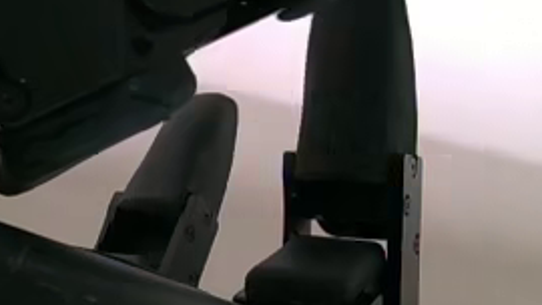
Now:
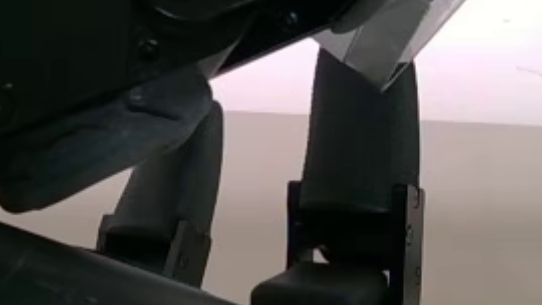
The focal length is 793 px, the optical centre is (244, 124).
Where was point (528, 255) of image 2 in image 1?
[527, 291]
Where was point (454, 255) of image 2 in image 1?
[452, 276]
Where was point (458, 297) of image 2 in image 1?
out of view
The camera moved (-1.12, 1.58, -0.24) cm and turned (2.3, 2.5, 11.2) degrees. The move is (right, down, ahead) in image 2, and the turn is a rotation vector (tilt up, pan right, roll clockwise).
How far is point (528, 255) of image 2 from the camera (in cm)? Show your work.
In image 1: (527, 291)
Lens distortion: small
Without the rotation = (527, 291) rotated by (-2.3, -2.5, -11.2) degrees = (521, 267)
Disparity in y = 267 - 255 = 12 px
Pixels from centre = 267 - 124 = 143 px
Depth = (focal length * move down - pixels from centre * move ahead) / disparity = (793 * 1.58 - 143 * (-0.24)) / 12 = (1252.94 - (-34.32)) / 12 = 1287.26 / 12 = 107.3 cm
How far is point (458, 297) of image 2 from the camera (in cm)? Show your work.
In image 1: out of view, so can't triangulate
Depth by eye: about 103.3 cm
